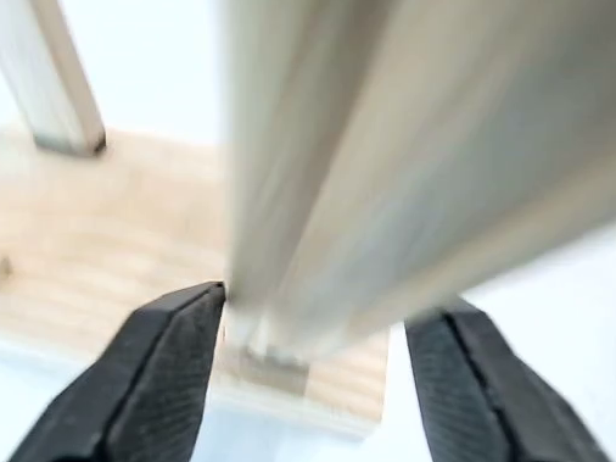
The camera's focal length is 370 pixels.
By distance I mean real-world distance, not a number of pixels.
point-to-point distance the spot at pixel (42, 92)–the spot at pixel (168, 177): 6.7 centimeters.
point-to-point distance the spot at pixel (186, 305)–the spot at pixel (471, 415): 5.7 centimeters.
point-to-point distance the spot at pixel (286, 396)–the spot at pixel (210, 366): 7.8 centimeters.
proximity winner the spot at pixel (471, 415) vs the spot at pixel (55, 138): The spot at pixel (471, 415).
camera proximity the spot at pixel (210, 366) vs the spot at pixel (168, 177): The spot at pixel (210, 366).
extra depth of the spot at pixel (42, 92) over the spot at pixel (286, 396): 2.7 centimeters.
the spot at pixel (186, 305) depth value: 7.6 centimeters.
